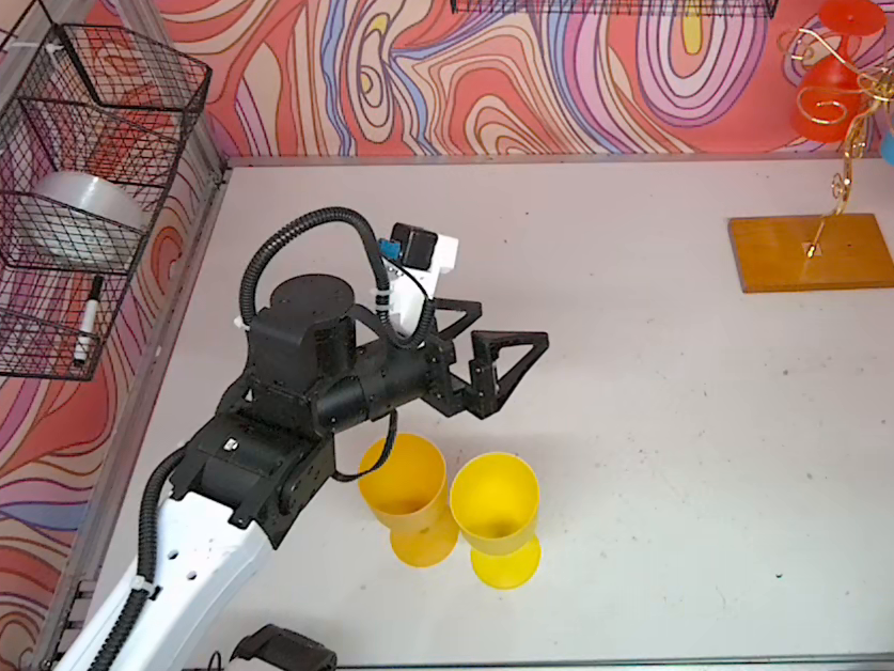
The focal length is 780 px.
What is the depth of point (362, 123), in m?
1.224
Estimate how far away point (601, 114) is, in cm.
122.6
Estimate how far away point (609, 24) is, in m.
1.112
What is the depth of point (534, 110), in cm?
121.9
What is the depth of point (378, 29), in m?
1.108
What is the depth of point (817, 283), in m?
1.085
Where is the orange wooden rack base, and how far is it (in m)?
(819, 251), 1.106 m
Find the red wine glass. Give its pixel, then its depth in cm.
(831, 92), 96.5 cm
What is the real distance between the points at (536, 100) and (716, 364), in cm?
48.8
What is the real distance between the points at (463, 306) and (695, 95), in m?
0.636
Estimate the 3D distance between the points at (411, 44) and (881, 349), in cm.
76.9
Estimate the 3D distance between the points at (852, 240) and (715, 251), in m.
0.195
